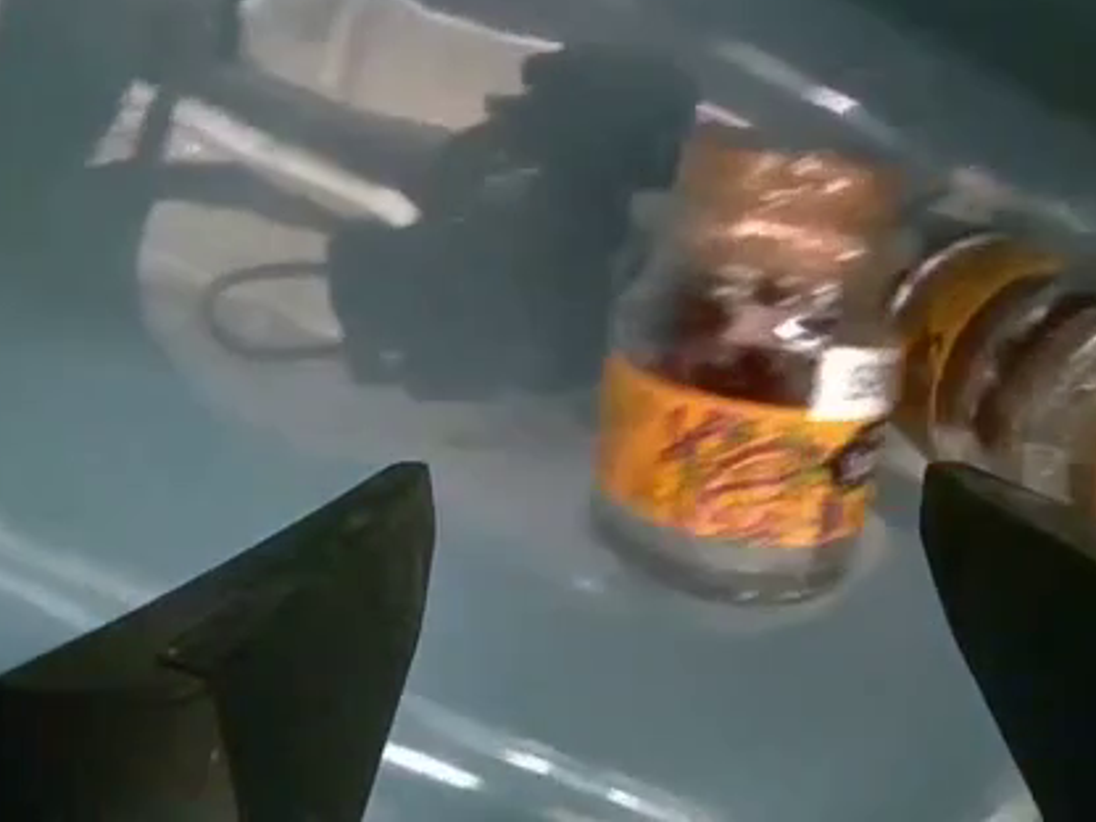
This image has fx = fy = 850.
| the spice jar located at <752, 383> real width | 3.8 cm. |
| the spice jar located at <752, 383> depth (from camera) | 10.7 cm. |
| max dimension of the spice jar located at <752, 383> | 5.8 cm. |
